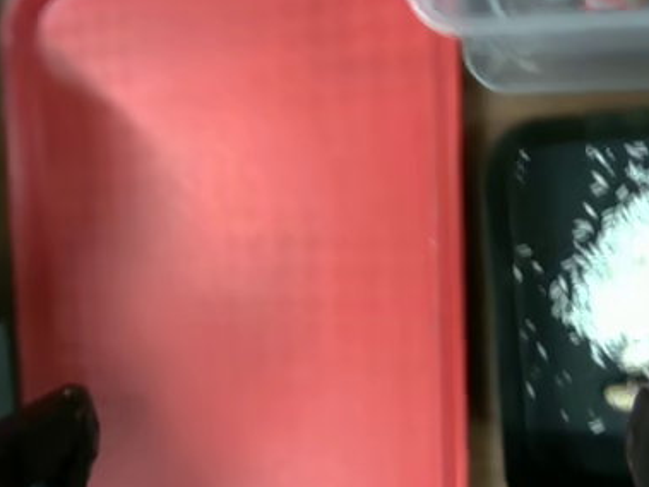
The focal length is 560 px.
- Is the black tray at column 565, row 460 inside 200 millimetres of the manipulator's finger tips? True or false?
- false
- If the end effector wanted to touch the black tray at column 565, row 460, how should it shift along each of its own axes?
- right by 105 millimetres, then down by 166 millimetres, then forward by 135 millimetres
